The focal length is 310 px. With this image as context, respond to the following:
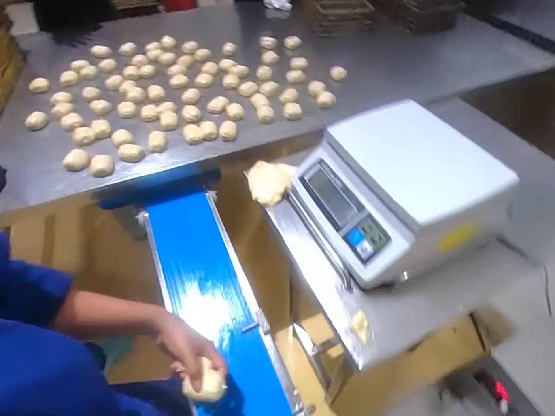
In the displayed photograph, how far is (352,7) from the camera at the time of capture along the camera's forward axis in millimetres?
1151

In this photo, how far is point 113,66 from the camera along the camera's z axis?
3.594 ft

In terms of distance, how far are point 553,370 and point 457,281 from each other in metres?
0.22

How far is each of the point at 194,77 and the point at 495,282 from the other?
3.343 feet

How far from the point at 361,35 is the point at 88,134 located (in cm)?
106.0

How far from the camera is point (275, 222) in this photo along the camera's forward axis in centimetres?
56.8

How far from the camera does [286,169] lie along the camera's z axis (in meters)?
0.63

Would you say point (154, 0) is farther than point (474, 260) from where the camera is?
Yes

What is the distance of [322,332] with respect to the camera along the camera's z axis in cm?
137.8

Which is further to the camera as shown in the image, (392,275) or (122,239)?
(122,239)

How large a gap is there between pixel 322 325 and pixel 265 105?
98.4 cm

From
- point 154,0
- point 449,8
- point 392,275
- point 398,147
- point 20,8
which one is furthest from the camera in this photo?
point 154,0

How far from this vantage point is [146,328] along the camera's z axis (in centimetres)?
47.0

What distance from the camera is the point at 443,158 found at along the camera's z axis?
0.54 meters

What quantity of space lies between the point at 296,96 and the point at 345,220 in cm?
54.1

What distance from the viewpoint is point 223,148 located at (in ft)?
2.76

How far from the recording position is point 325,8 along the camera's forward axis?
1.21 metres

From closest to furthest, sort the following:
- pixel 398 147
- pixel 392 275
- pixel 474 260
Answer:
pixel 392 275 → pixel 398 147 → pixel 474 260

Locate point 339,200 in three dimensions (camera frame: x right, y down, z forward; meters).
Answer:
(0.100, -0.013, 0.504)

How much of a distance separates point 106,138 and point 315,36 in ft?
2.80

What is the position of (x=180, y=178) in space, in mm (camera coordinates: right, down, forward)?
(-256, -79, 824)

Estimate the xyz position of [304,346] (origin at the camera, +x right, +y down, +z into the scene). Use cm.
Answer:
(10.5, 53.2, 120.2)
